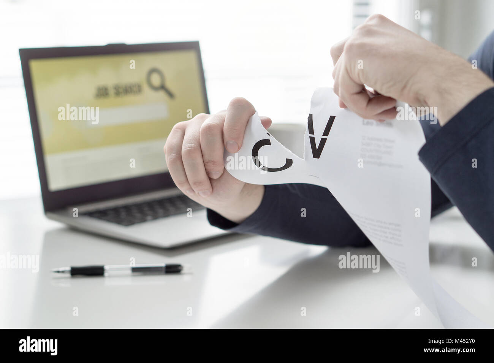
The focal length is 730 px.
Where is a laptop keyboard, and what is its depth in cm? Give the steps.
Position in the image: (146, 211)
Endpoints: (84, 214), (203, 207)
Size in pixels = sqrt((203 - 84)**2 + (214 - 207)**2) = 119 px
Real size ~ 14.9 cm
Depth = focal length * real size / size in pixels = 730 * 14.9 / 119 = 91.4 cm
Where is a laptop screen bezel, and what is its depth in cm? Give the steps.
Position in the image: (106, 186)
Endpoints: (78, 204), (115, 44)
Size in pixels = sqrt((115 - 78)**2 + (204 - 44)**2) = 164 px
Real size ~ 21.6 cm
Depth = focal length * real size / size in pixels = 730 * 21.6 / 164 = 96.1 cm
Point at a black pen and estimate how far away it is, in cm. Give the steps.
Position in the image: (121, 269)
Endpoints: (51, 271), (182, 268)
Size in pixels = sqrt((182 - 51)**2 + (271 - 268)**2) = 131 px
Real size ~ 13.4 cm
Depth = focal length * real size / size in pixels = 730 * 13.4 / 131 = 74.7 cm
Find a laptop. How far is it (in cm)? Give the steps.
Position in the image: (115, 138)
Endpoints: (90, 47), (145, 243)
Size in pixels = sqrt((145 - 90)**2 + (243 - 47)**2) = 204 px
Real size ~ 27.0 cm
Depth = focal length * real size / size in pixels = 730 * 27.0 / 204 = 96.6 cm
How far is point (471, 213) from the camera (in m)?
0.633
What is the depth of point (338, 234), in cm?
80.5
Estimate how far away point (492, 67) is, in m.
0.914
